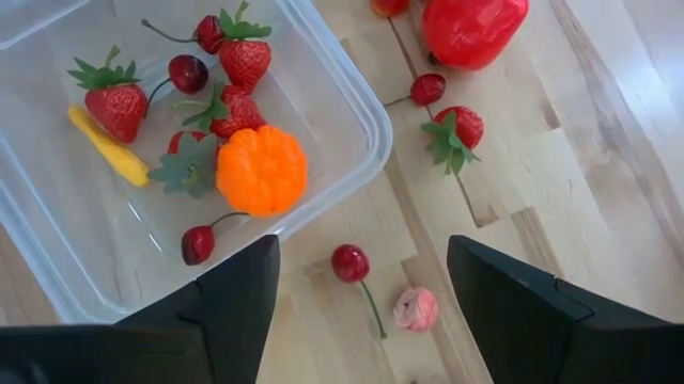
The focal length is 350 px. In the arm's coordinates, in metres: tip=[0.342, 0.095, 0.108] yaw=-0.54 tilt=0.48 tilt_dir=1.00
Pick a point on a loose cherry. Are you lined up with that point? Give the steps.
Loose cherry: pixel (347, 261)
Going straight down, the gripper lands at: (353, 242)
Gap right in the picture: about -0.005 m
Gap up in the picture: about -0.011 m
Picture right, in the arm's axes = (cos(yaw), sin(yaw)) = (cos(-0.54), sin(-0.54)) = (0.858, -0.514)
Picture up, in the arm's axes = (-sin(yaw), cos(yaw)) = (0.514, 0.858)
Move = gap right * picture right + gap up * picture up = -0.005 * (0.858, -0.514) + (-0.011) * (0.514, 0.858) = (-0.010, -0.007) m
New position = tip + move = (0.342, 0.095) + (-0.010, -0.007) = (0.332, 0.088) m
Length of the move = sqrt((-0.010)^2 + (-0.007)^2) = 0.012 m
Lined up (within 0.02 m)? 0.012 < 0.02, so yes
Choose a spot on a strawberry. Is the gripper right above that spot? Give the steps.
Strawberry: pixel (459, 131)
Going straight down, the gripper lands at: (353, 242)
Gap right in the picture: about 0.063 m
Gap up in the picture: about 0.068 m
Picture right, in the arm's axes = (cos(yaw), sin(yaw)) = (cos(-0.54), sin(-0.54)) = (0.858, -0.514)
Picture up, in the arm's axes = (-sin(yaw), cos(yaw)) = (0.514, 0.858)
Move = gap right * picture right + gap up * picture up = 0.063 * (0.858, -0.514) + 0.068 * (0.514, 0.858) = (0.089, 0.026) m
New position = tip + move = (0.342, 0.095) + (0.089, 0.026) = (0.431, 0.121) m
Length of the move = sqrt(0.089^2 + 0.026^2) = 0.093 m
Lined up (within 0.02 m)? 0.093 >= 0.02, so no
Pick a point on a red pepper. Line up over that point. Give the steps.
Red pepper: pixel (476, 27)
Going straight down, the gripper lands at: (353, 242)
Gap right in the picture: about 0.069 m
Gap up in the picture: about 0.126 m
Picture right, in the arm's axes = (cos(yaw), sin(yaw)) = (cos(-0.54), sin(-0.54)) = (0.858, -0.514)
Picture up, in the arm's axes = (-sin(yaw), cos(yaw)) = (0.514, 0.858)
Move = gap right * picture right + gap up * picture up = 0.069 * (0.858, -0.514) + 0.126 * (0.514, 0.858) = (0.124, 0.073) m
New position = tip + move = (0.342, 0.095) + (0.124, 0.073) = (0.466, 0.168) m
Length of the move = sqrt(0.124^2 + 0.073^2) = 0.144 m
Already lined up (within 0.02 m)? 0.144 >= 0.02, so no
